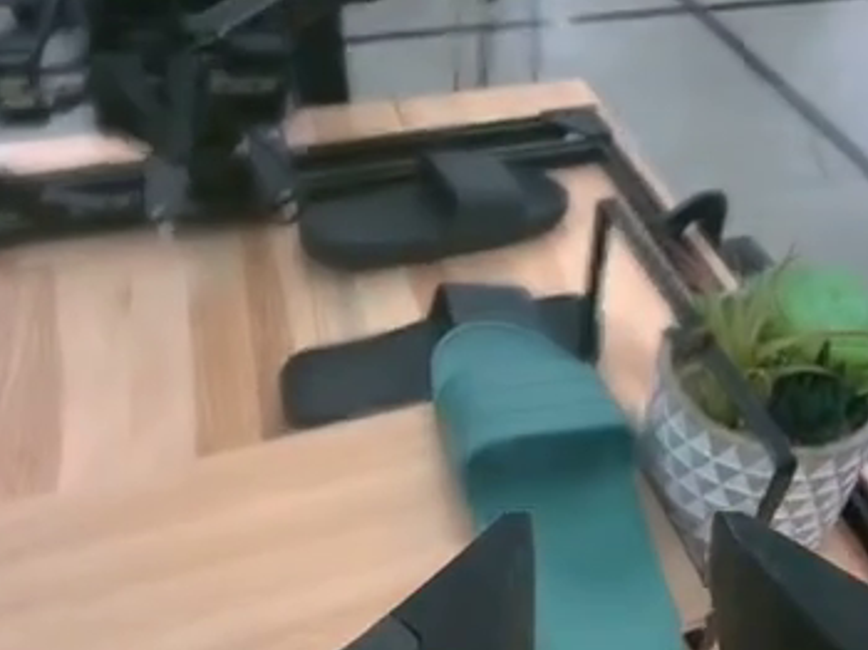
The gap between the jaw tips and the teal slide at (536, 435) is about 32 cm.
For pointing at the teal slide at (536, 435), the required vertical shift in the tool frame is down.
